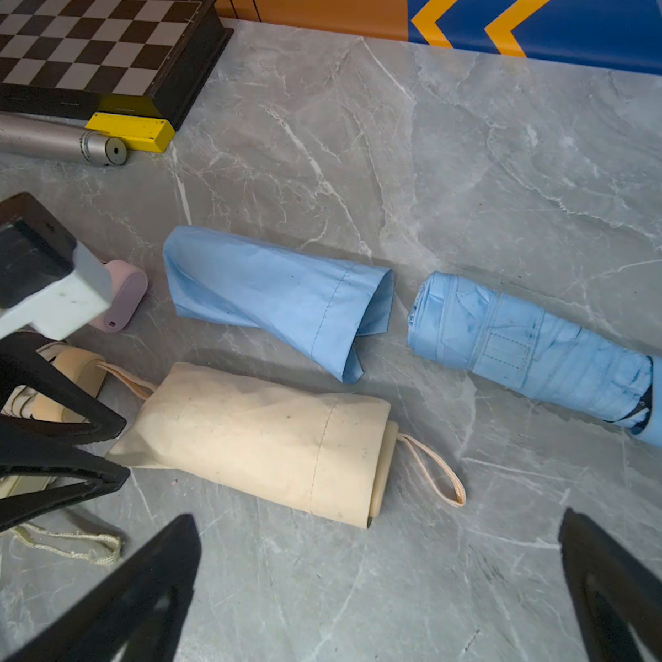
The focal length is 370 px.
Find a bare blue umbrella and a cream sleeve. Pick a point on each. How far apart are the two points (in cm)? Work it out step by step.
Bare blue umbrella: at (538, 350), depth ≈ 23.0 cm
Cream sleeve: at (259, 436), depth ≈ 23.2 cm
Offset in the image plane ≈ 18.0 cm
Depth offset = 23.2 - 23.0 = 0.2 cm
Total distance = sqrt(offset in the image plane^2 + depth offset^2) = sqrt(18.0^2 + 0.2^2) = 18.0 cm
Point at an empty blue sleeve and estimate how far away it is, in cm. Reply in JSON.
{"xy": [274, 298], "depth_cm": 26.2}
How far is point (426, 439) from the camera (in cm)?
25.6
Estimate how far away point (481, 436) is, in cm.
25.3
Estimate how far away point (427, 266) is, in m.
0.306
